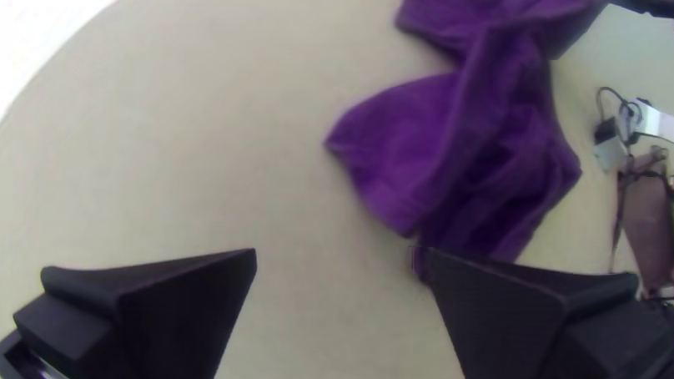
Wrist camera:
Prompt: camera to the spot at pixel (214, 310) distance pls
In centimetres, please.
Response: Close to 7.6 cm.

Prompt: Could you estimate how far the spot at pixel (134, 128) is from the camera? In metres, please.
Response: Maybe 0.184 m.

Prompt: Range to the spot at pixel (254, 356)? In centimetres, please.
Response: 16.7 cm from the camera.

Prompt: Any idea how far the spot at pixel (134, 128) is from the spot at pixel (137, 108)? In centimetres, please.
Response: That's roughly 1.9 cm.

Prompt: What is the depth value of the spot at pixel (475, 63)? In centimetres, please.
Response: Depth: 19.7 cm.

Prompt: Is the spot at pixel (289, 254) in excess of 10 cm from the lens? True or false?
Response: true

